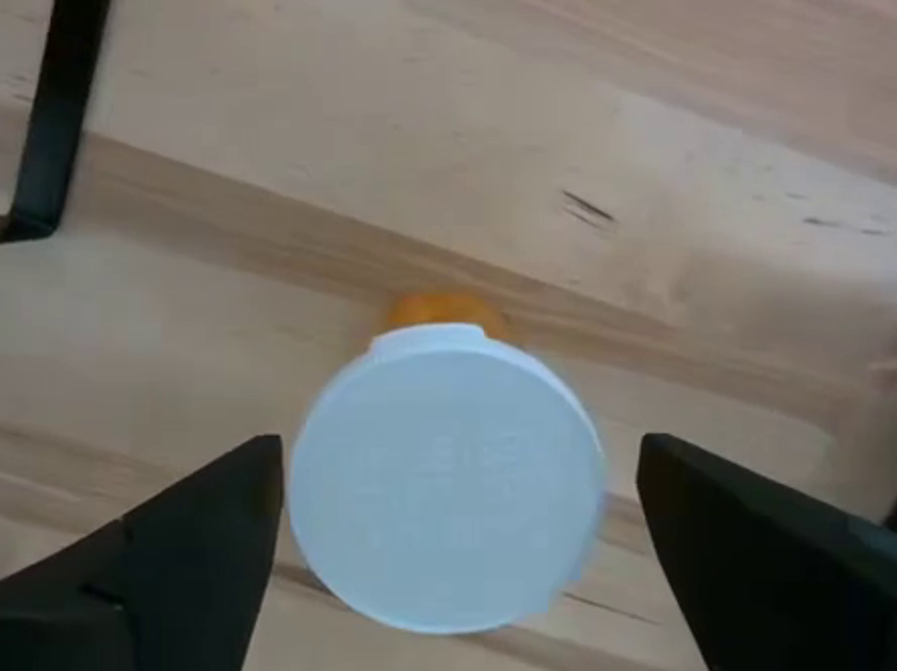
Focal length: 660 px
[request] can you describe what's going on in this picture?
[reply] a gripper is looking down at a round white lid, with one dark jaw on either side of it. a bit of something orange peeks out from behind the lid, and it's all over a light wooden surface. there's also a thin black bent piece in the top left corner.
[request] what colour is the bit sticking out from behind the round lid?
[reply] orange
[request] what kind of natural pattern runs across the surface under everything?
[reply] woodgrain
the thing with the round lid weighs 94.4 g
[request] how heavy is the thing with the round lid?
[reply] it weighs 94.4 g.
[request] Need the left-right offset of the white cap near column 446, row 480 wrt the fingertips.
[reply] 0.6 centimetres left.
